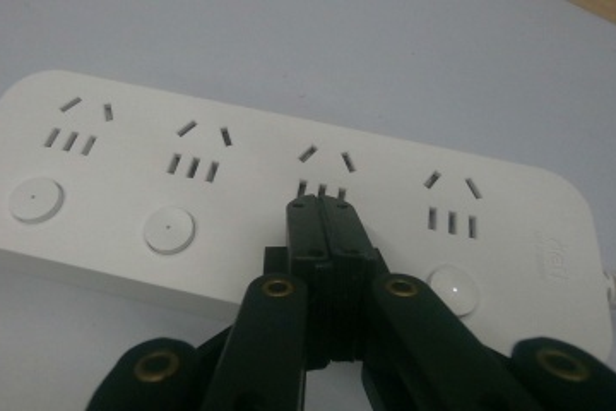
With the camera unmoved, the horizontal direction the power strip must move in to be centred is right.
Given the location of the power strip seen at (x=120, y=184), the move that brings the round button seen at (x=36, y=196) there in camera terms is 0.023 meters right, 0.004 meters up and 0.005 meters forward.
